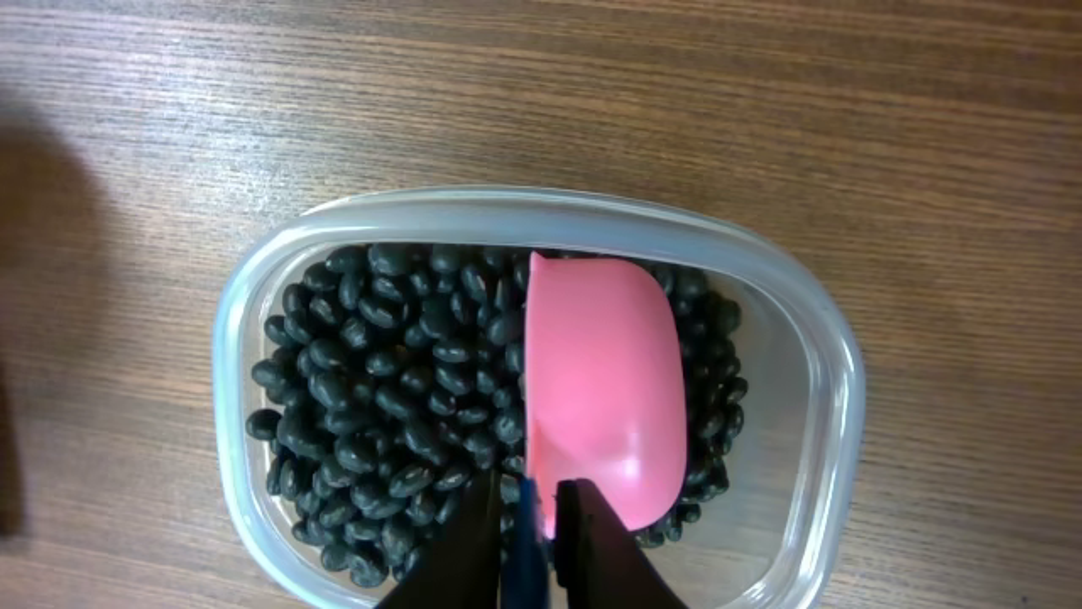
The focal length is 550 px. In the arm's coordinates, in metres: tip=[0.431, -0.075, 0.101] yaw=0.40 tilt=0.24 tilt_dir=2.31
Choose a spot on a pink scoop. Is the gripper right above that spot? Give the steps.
Pink scoop: at (606, 420)
Spot straight below the gripper: (547, 428)
Error right in the picture ≈ 0.014 m
Error up in the picture ≈ 0.002 m
Picture right, in the arm's axes = (cos(yaw), sin(yaw)) = (cos(0.40), sin(0.40)) = (0.921, 0.389)
Picture up, in the arm's axes = (-sin(yaw), cos(yaw)) = (-0.389, 0.921)
Move = error right · picture right + error up · picture up = 0.014 · (0.921, 0.389) + 0.002 · (-0.389, 0.921) = (0.012, 0.007) m
Goal = tip + move = (0.431, -0.075) + (0.012, 0.007) = (0.443, -0.068) m
Distance to move = √(0.012² + 0.007²) = 0.014 m
Lined up (within 0.02 m)? 0.014 < 0.02, so yes
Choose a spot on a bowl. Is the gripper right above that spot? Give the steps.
Bowl: at (749, 559)
Spot straight below the gripper: (547, 428)
Error right in the picture ≈ 0.074 m
Error up in the picture ≈ -0.087 m
Picture right, in the arm's axes = (cos(yaw), sin(yaw)) = (cos(0.40), sin(0.40)) = (0.921, 0.389)
Picture up, in the arm's axes = (-sin(yaw), cos(yaw)) = (-0.389, 0.921)
Move = error right · picture right + error up · picture up = 0.074 · (0.921, 0.389) + (-0.087) · (-0.389, 0.921) = (0.102, -0.051) m
Goal = tip + move = (0.431, -0.075) + (0.102, -0.051) = (0.533, -0.126) m
Distance to move = √(0.102² + (-0.051)²) = 0.114 m
Lined up (within 0.02 m)? 0.114 ≥ 0.02, so no
